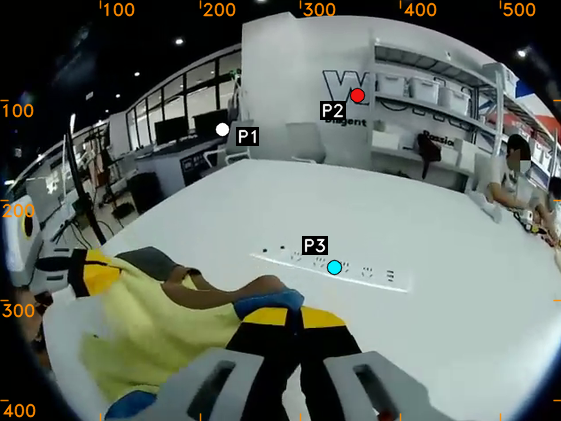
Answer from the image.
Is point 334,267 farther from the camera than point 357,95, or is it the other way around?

Point 357,95.

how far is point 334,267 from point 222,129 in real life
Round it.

Roughly 2.4 meters.

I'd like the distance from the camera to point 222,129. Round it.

Roughly 2.2 meters.

